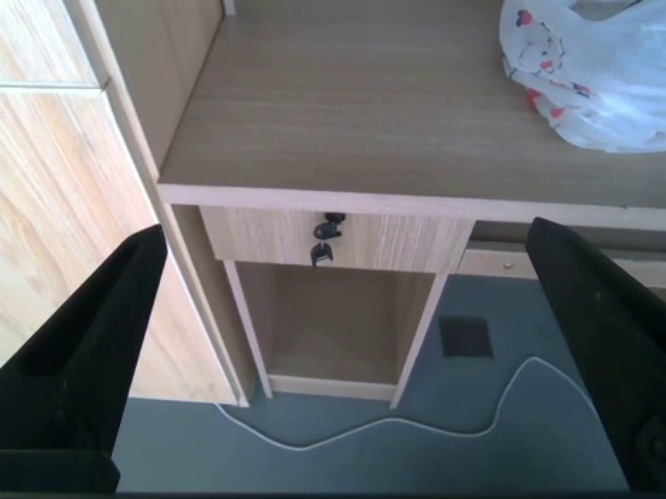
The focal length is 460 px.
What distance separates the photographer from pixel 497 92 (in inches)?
21.49

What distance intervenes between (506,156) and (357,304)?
63.9 centimetres

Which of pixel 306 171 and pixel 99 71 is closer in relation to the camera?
pixel 99 71

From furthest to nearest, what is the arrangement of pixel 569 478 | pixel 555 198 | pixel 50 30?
1. pixel 569 478
2. pixel 555 198
3. pixel 50 30

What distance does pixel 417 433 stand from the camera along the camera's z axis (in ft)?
3.387

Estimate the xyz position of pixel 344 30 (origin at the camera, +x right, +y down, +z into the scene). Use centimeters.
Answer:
(1.5, -29.0, 62.4)

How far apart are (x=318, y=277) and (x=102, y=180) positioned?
2.296 feet

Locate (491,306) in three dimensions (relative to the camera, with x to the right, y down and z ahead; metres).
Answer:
(0.404, 0.146, 1.220)

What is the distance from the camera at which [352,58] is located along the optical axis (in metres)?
0.586

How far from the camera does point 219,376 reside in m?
0.865

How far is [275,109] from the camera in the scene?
528 millimetres

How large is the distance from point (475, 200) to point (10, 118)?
434 mm

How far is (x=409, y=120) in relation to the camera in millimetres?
517

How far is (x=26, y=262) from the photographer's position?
1.966 ft

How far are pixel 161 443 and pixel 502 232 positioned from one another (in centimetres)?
86.9

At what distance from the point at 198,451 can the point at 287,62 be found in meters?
0.835

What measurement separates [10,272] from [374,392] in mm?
722

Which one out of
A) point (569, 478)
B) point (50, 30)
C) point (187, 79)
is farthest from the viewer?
point (569, 478)

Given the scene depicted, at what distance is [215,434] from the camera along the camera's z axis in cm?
102.5

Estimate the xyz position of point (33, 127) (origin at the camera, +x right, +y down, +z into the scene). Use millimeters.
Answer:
(-275, -112, 410)

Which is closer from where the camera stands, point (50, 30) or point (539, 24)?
point (50, 30)

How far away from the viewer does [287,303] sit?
1071mm

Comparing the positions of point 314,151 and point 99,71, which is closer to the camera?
point 99,71
